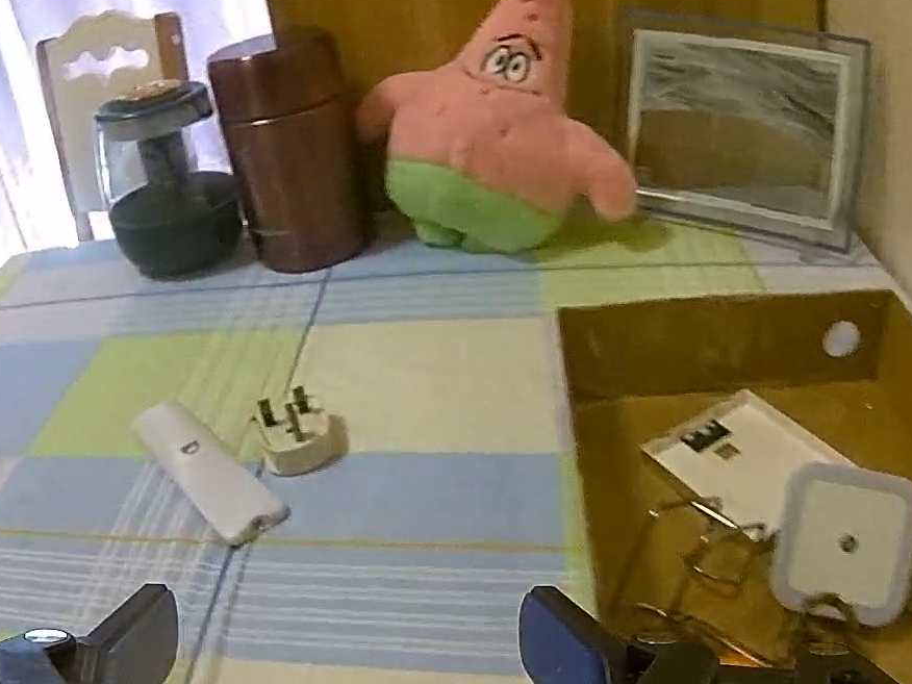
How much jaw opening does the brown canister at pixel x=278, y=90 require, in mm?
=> It's about 104 millimeters across.
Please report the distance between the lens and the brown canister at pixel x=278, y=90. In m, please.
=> 0.58 meters from the camera.
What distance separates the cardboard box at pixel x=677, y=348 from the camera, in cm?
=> Around 42 centimeters.
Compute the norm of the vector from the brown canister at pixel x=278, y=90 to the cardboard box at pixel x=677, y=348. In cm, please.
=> The distance is about 37 centimeters.
